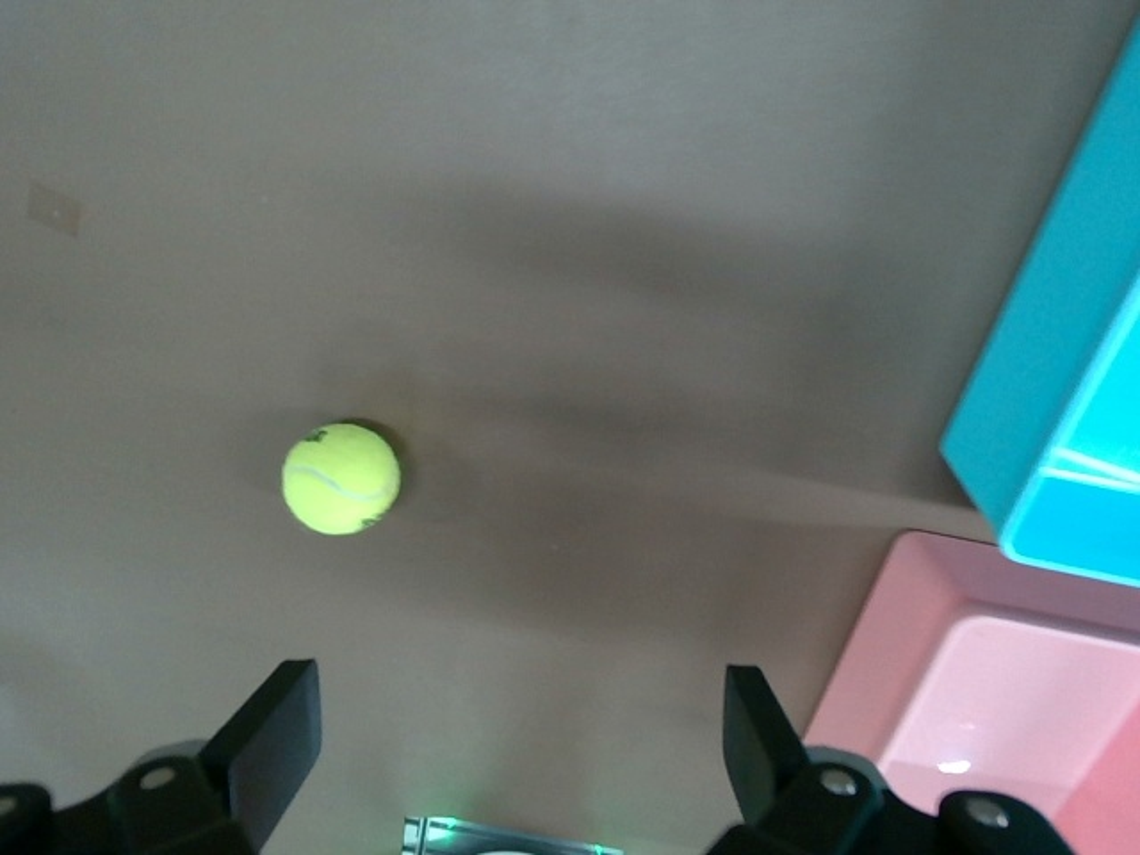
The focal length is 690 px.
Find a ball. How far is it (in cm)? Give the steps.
Position in the image: (339, 476)
Endpoints: (291, 512), (390, 446)
Apparent span = √((390 - 291)² + (512 - 446)²) = 119 px
Real span ≈ 6.9 cm
Depth = focal length · real span / apparent span = 690 · 6.9 / 119 = 40.0 cm
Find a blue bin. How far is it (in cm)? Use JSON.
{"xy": [1051, 358], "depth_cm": 33.4}
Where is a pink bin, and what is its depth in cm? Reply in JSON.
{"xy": [946, 697], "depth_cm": 50.6}
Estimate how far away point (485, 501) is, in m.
0.46
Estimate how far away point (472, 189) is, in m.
0.38
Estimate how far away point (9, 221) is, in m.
0.40
